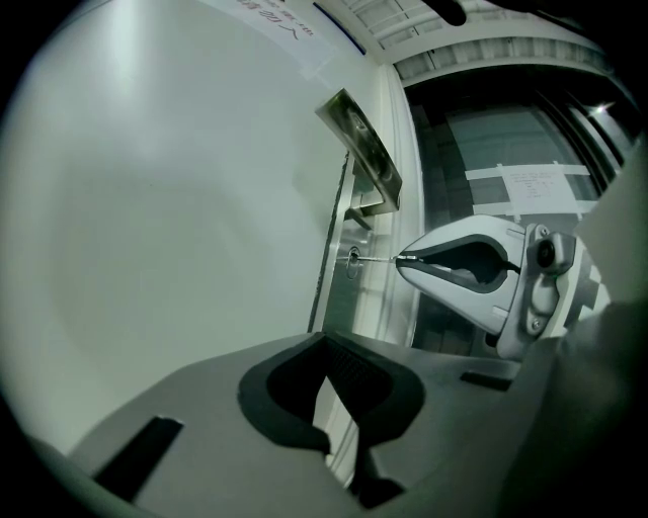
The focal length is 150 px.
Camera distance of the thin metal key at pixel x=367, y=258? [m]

The thin metal key at pixel x=367, y=258 sits about 0.191 m away.

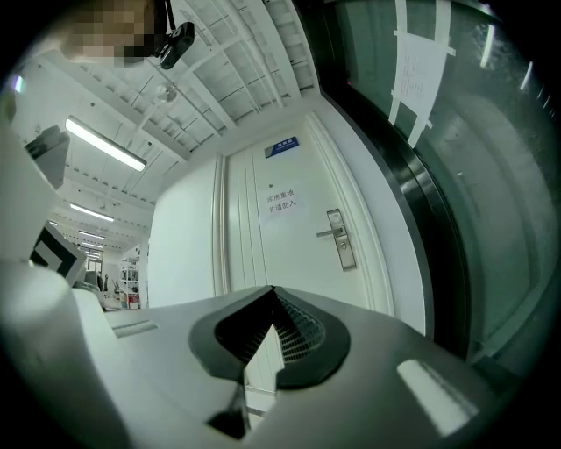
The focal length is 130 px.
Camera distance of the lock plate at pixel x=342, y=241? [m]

The lock plate at pixel x=342, y=241 sits about 0.669 m away.

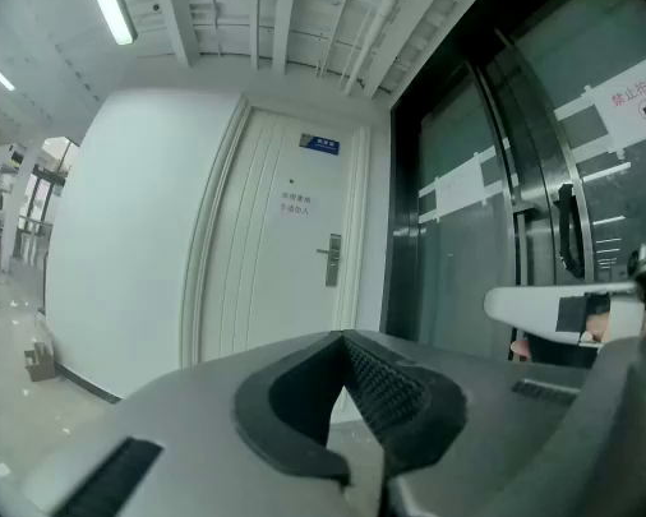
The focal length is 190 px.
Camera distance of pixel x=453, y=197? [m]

Pixel x=453, y=197 sits about 0.851 m away.

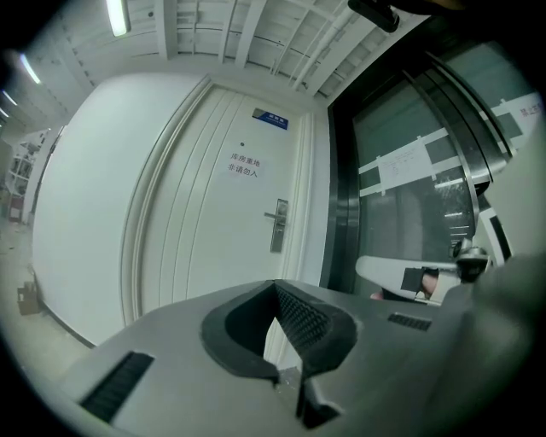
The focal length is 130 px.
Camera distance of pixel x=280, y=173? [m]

Pixel x=280, y=173 sits about 0.859 m away.

